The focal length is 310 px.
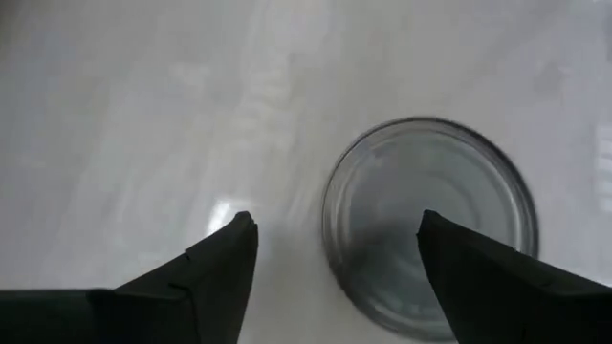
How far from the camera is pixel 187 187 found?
0.16 metres

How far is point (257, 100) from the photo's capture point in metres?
0.17

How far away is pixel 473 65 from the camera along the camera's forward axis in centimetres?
18.3

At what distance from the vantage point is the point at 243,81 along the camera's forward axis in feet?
0.56

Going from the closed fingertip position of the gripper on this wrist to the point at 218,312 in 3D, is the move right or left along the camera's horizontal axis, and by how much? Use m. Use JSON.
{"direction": "left", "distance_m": 0.031}

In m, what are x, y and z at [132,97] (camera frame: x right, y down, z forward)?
(-0.094, -0.041, 0.164)

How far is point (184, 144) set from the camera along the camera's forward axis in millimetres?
161

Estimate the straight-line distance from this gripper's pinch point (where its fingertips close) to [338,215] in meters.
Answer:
0.05

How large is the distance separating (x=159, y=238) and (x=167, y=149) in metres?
0.04

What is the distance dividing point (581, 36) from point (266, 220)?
22.5cm

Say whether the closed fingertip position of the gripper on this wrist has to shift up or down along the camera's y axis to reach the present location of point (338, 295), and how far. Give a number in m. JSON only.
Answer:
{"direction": "down", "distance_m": 0.040}

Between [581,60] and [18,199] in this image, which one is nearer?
[18,199]

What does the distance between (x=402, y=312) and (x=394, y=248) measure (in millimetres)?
31

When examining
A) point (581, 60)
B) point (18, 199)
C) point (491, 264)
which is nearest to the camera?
point (491, 264)

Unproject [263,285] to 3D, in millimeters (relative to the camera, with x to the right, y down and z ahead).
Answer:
(-22, 53, 150)

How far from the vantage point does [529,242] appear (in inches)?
6.38

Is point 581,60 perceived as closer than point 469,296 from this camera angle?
No

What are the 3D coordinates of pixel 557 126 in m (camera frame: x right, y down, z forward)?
(0.145, -0.028, 0.178)

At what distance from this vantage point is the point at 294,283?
151 millimetres

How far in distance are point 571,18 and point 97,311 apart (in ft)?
0.90

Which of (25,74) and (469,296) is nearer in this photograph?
(469,296)

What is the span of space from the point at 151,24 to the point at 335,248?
0.527ft

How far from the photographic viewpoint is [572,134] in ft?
0.58

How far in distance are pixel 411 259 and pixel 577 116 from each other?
13.4cm

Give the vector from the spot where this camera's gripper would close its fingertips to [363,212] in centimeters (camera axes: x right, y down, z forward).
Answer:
(1.8, 0.0, 5.0)

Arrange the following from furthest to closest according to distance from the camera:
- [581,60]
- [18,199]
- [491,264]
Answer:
[581,60]
[18,199]
[491,264]

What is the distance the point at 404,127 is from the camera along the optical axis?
0.557 ft
